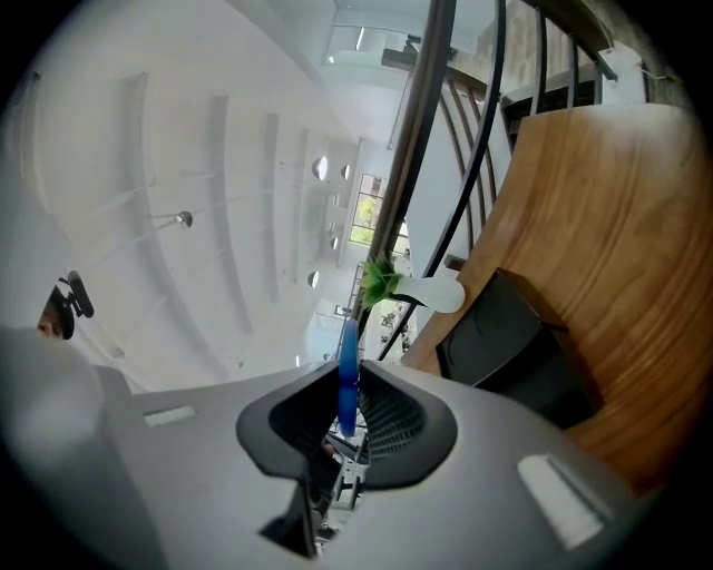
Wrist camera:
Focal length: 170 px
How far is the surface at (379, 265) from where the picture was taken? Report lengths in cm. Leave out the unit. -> 43.1
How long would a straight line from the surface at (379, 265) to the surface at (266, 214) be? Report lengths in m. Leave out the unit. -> 4.581
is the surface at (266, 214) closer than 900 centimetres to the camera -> yes
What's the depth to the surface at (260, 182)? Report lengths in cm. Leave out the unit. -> 333.0
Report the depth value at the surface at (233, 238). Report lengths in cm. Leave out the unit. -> 316.2
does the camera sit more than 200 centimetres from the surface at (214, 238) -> yes
